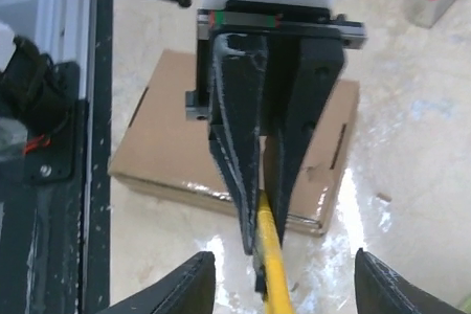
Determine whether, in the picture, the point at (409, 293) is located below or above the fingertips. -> below
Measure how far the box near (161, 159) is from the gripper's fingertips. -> approx 37.1 centimeters
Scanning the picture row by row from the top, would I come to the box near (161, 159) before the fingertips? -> yes
